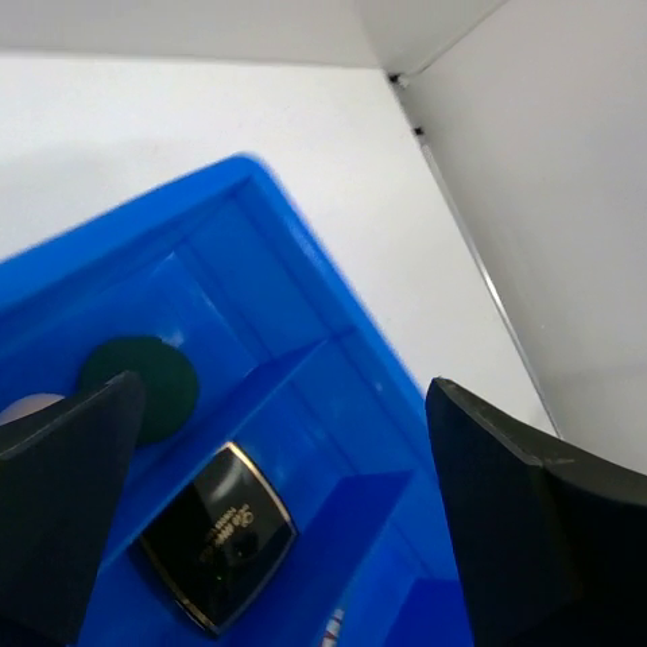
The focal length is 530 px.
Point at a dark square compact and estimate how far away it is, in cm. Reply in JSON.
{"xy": [220, 537], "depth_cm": 22.9}
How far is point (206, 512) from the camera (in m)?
0.228
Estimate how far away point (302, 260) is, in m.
0.242
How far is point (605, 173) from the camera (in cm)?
46.2
